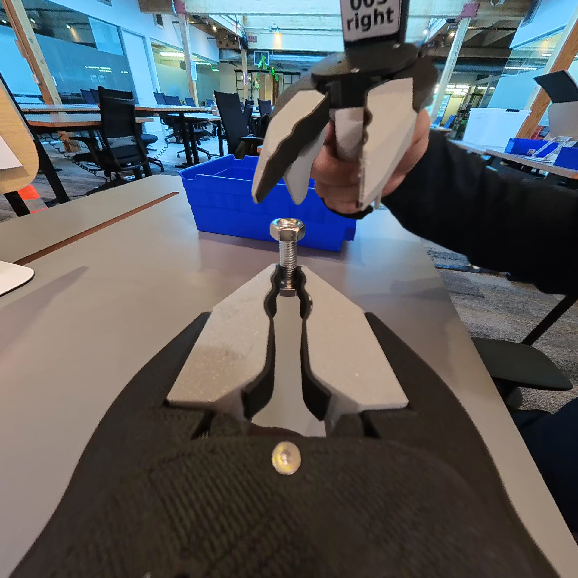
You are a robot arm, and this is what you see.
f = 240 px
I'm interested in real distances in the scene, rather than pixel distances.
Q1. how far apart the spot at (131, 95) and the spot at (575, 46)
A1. 4.70 metres.

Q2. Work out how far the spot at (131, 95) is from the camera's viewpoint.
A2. 2.39 metres.

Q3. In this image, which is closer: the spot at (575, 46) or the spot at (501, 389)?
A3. The spot at (501, 389).

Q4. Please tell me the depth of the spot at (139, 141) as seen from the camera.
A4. 2.67 metres.

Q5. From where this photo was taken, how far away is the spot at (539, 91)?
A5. 2.85 metres.

